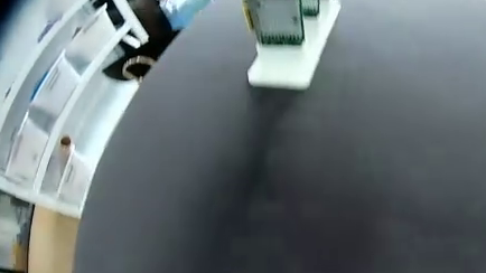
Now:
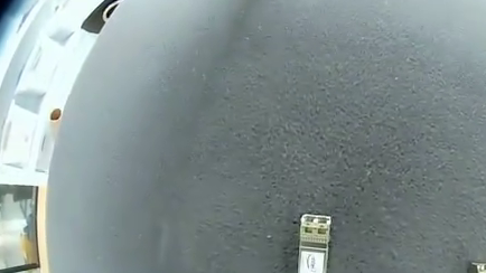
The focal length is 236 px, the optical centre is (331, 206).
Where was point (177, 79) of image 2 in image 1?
[211, 204]
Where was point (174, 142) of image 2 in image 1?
[213, 253]
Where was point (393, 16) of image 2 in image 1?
[364, 168]
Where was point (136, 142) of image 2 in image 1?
[180, 243]
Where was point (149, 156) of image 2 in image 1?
[193, 257]
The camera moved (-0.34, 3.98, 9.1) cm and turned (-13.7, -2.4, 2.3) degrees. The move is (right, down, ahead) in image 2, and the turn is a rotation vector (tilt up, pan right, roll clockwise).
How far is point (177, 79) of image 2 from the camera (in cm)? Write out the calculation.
Match in image 1: (211, 204)
Lens distortion: too large to triangulate
Estimated depth ≈ 12.2 cm
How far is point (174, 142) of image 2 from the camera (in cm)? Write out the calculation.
Match in image 1: (213, 253)
Lens distortion: too large to triangulate
Estimated depth ≈ 12.1 cm
